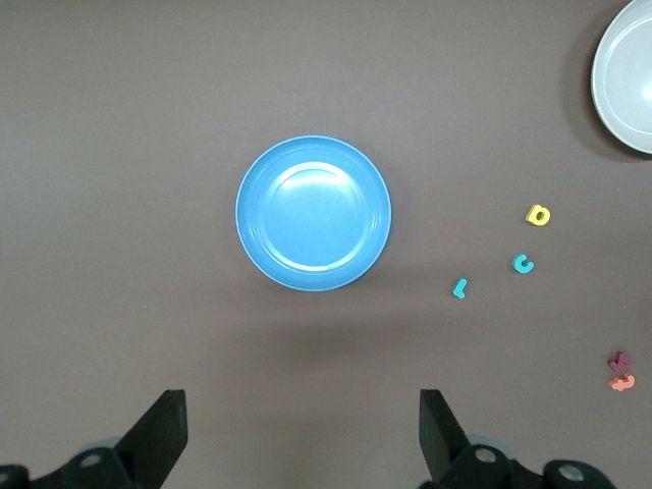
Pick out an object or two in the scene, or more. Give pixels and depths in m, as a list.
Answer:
- blue plate [312, 212]: 0.521 m

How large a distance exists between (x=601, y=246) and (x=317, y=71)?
43.9 centimetres

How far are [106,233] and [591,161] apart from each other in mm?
652

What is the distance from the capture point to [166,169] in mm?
523

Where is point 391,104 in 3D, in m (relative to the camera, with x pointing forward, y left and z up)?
(0.504, -0.080, 0.185)

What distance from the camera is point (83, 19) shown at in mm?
500

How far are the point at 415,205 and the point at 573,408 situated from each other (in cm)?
36.6

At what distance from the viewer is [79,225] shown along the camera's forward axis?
1.758 ft

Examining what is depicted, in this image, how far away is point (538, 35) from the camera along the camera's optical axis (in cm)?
48.7

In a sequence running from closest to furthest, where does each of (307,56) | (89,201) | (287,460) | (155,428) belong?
(155,428) < (307,56) < (89,201) < (287,460)

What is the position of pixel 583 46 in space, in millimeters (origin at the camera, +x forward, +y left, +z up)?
(488, -317, 253)

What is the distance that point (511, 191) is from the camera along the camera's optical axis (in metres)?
0.515

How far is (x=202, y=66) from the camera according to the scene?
50.4cm

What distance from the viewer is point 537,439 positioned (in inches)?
22.03

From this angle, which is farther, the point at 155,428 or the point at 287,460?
the point at 287,460

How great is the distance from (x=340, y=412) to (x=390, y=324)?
147 millimetres

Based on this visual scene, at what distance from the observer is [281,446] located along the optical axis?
0.572 metres
